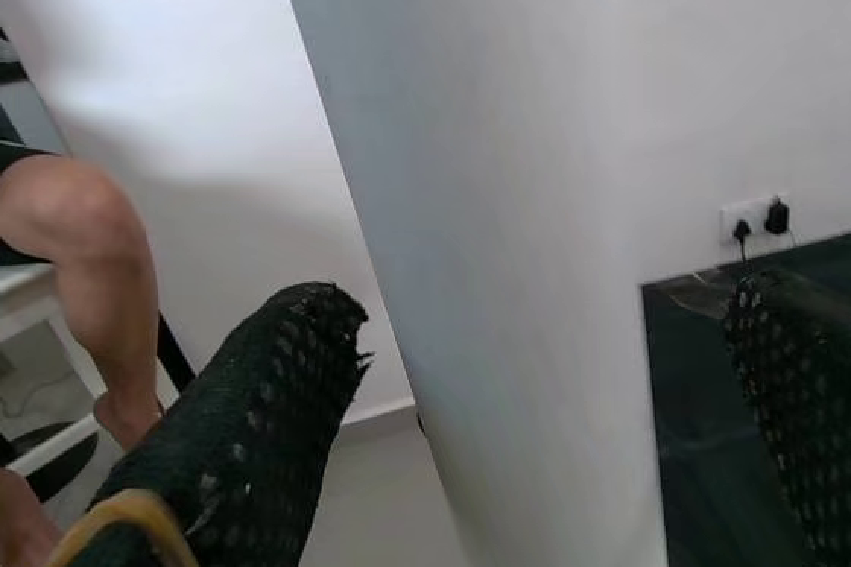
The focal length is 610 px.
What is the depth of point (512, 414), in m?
0.08
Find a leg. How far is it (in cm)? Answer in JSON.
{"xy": [66, 215], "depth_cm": 71.0}
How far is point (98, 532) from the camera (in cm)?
5.9
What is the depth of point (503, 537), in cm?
9.3
